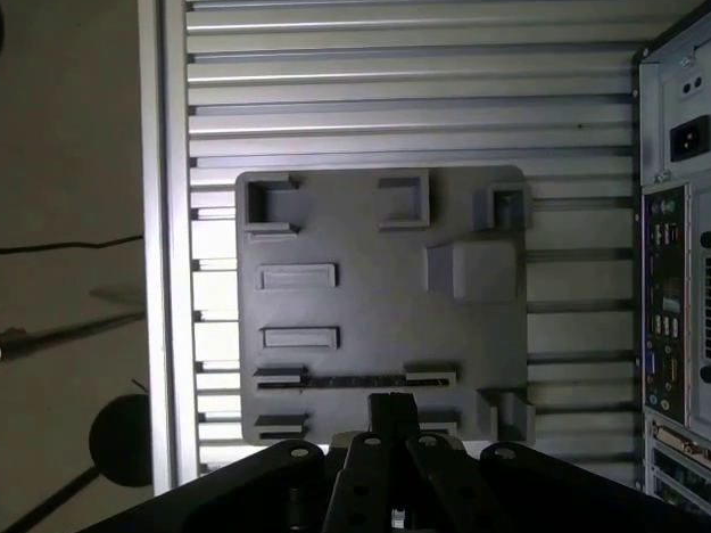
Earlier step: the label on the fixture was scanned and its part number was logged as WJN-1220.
How far does the grey plastic tray at [382, 303] lie from the point of view of this shot (inches)? Digits only.
13.2
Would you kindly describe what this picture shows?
A dark gripper reaches over a grey moulded fixture on a ridged metal table, with the port side of a computer visible at the right edge.
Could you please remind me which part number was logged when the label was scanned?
WJN-1220
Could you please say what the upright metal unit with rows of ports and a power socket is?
A desktop computer case
Determine the distance from the PC case at [678, 280] to the slatted metal bench at [388, 97]. In inches, please. Digits only.
9.4
please estimate depth for the slatted metal bench at [388, 97]
In inches, please. Digits only.
13.5
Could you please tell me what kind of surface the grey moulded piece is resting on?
It is resting on a silvery metal surface with parallel ridges and slots.
